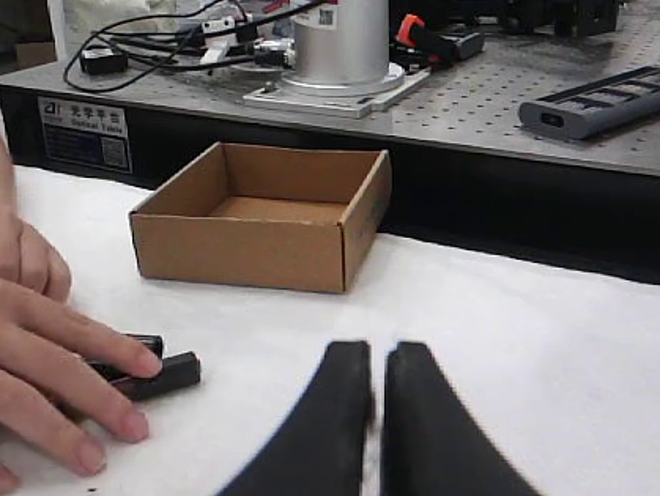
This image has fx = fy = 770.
### The spot at pixel (22, 244) — depth? Tell me briefly.
About 49.3 cm.

### How far from the camera would you say the spot at pixel (460, 137) is? Tell me briefly.
Estimated at 62.4 cm.

### What's the range from the camera to the spot at pixel (571, 372)? Tell me briefly.
That's 44.6 cm.

### What's the range from the camera to the spot at pixel (93, 277)? Tell me briefly.
57.7 cm.

### Checking: how far is the spot at pixel (520, 274) from my camera right now? Tell me briefly.
Maybe 55.0 cm.

